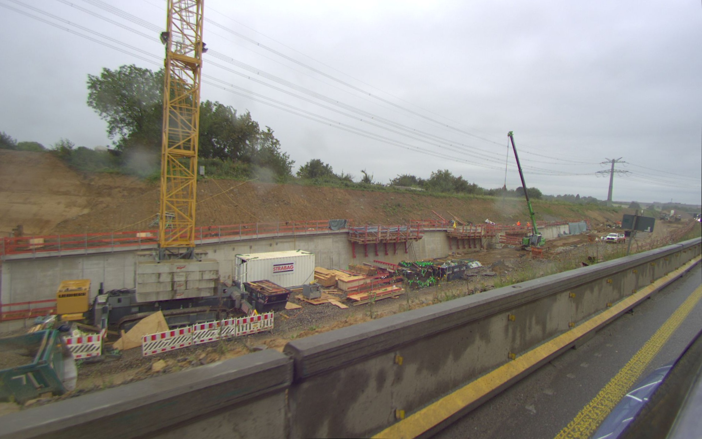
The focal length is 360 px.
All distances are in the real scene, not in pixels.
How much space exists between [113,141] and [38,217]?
1536 centimetres

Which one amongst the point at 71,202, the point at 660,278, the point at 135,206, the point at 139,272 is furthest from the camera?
the point at 71,202

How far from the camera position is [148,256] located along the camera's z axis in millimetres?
21167

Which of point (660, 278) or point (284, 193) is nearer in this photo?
point (660, 278)

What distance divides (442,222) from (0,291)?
48086mm

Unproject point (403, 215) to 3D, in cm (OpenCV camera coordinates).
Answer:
(885, -3, 5622)

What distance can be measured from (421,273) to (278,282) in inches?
570

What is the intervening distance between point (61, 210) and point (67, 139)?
452 inches

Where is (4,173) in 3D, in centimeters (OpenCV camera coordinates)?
(-4161, -493, 4420)

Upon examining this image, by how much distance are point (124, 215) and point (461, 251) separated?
4388cm

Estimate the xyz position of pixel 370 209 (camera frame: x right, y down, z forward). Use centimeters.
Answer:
(353, -91, 5328)

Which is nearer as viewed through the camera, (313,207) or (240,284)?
(240,284)

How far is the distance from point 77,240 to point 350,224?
2875cm

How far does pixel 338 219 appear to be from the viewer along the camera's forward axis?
4122cm

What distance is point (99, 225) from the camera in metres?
31.0

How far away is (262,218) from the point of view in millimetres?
40394

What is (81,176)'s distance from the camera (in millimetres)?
44884

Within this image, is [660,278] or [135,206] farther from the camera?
[135,206]

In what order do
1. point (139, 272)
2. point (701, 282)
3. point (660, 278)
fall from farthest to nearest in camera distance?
point (139, 272), point (701, 282), point (660, 278)

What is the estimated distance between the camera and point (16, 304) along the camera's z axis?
24478 mm

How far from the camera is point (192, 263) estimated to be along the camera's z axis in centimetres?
1967

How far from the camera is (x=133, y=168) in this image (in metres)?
46.0

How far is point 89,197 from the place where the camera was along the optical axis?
138 ft
